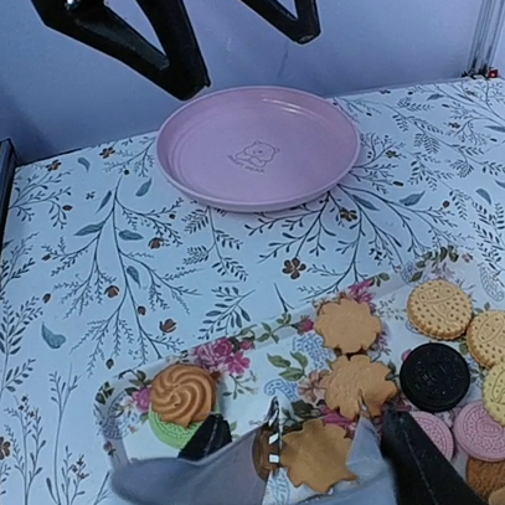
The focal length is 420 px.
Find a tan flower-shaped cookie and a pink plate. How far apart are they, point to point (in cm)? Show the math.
Tan flower-shaped cookie: at (348, 328), depth ~ 26.7 cm
Pink plate: at (246, 148), depth ~ 42.2 cm
Gap in the image plane ~ 16.5 cm
Depth gap = 42.2 - 26.7 = 15.5 cm
Distance = sqrt(gap in the image plane**2 + depth gap**2) = sqrt(16.5**2 + 15.5**2) = 22.6 cm
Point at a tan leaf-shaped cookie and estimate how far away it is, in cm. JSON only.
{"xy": [315, 452], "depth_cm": 20.8}
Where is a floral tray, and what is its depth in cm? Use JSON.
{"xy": [279, 359], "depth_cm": 26.4}
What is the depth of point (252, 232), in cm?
34.8
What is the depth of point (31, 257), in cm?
31.5
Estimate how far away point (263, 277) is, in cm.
31.5
